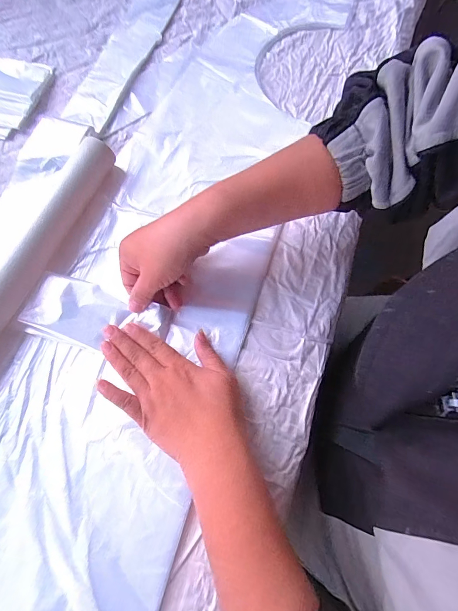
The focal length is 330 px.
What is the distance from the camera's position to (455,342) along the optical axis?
14.7 cm

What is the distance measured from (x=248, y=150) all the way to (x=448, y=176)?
0.714 ft

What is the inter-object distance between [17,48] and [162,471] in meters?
0.584

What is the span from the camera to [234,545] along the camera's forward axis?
220 mm

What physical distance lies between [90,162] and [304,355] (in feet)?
0.995

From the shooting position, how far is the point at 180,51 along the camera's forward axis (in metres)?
0.435

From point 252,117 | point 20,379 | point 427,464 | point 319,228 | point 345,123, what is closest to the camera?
point 427,464

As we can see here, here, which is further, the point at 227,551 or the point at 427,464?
the point at 227,551

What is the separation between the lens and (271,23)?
45.0 cm

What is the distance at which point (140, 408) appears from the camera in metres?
0.282

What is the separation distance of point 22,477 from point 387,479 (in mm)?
284

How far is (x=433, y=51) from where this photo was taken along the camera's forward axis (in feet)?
0.746

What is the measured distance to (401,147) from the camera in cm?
24.2

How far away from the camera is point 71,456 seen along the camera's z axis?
0.286 metres

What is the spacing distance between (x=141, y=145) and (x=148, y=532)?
39.3cm

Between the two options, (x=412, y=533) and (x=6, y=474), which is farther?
(x=6, y=474)

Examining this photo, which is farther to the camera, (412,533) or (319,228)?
(319,228)

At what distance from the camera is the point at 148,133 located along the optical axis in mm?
391

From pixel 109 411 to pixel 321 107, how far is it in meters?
0.430

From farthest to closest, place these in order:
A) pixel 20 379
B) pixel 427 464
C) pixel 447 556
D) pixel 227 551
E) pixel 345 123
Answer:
1. pixel 20 379
2. pixel 345 123
3. pixel 227 551
4. pixel 427 464
5. pixel 447 556

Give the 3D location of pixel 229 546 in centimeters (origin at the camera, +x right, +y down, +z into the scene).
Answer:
(-0.1, 15.5, 22.1)

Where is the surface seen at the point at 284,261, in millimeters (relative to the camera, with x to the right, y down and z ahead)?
(58, -48, 350)

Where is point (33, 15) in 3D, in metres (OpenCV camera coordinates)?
(-0.292, -0.432, 0.456)
